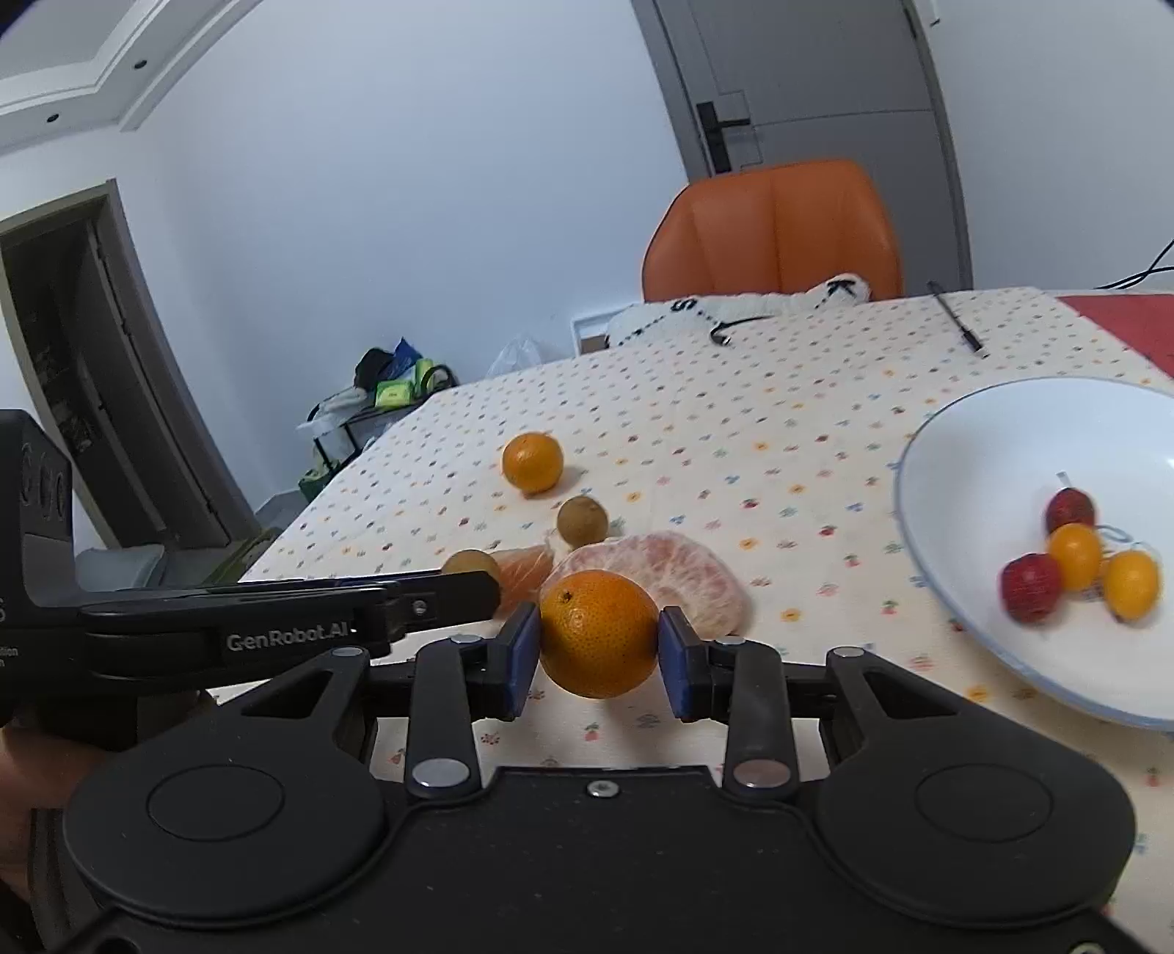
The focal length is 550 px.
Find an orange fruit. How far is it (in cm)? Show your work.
Location: (596, 617)
Endpoints: (599, 570), (599, 698)
Apparent size = 698 - 570 = 128 px
Physical size ≈ 3.2 cm
Distance = focal length · physical size / apparent size = 550 · 3.2 / 128 = 13.8 cm
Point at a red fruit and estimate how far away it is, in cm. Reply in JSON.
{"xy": [1029, 581], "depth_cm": 13.7}
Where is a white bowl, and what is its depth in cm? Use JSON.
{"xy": [976, 478], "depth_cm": 19.8}
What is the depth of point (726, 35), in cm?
119.5
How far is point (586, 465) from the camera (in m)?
0.35
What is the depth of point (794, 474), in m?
0.28
